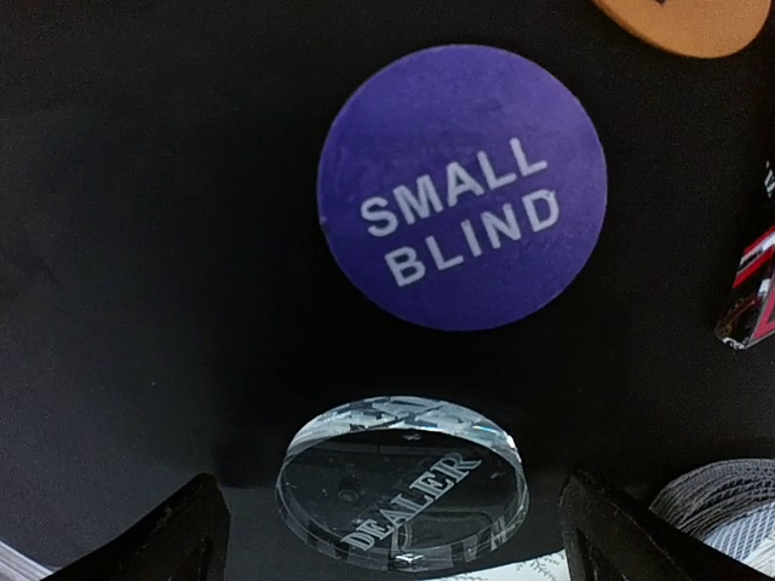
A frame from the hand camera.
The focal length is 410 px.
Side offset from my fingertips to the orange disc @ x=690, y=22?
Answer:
Probably 0.050 m right.
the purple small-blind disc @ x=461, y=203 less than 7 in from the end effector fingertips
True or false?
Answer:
True.
